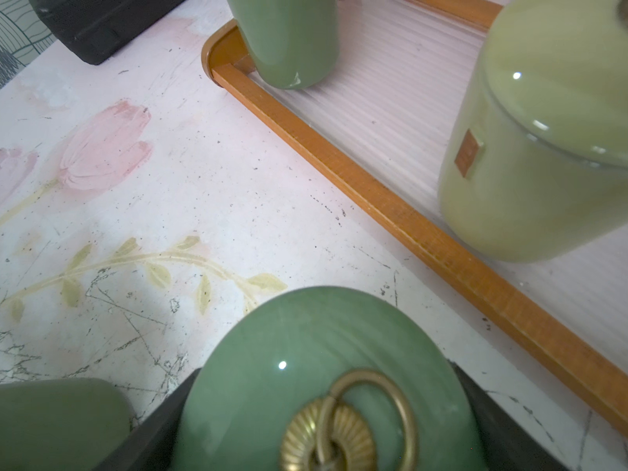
[INFO] which farther point (265, 401) vs point (14, 143): Point (14, 143)
[INFO] point (113, 204) camera distance: 0.242 m
[INFO] point (476, 298) depth estimate: 0.130 m
[INFO] range point (167, 95) to point (113, 204): 0.121 m
[INFO] point (167, 95) depth (from camera): 0.281 m
[INFO] point (14, 143) to point (206, 434) dist: 0.425 m
[INFO] more distant: point (206, 434) or point (112, 57): Point (112, 57)
[INFO] 3D dist point (112, 57) to point (476, 298): 0.455 m
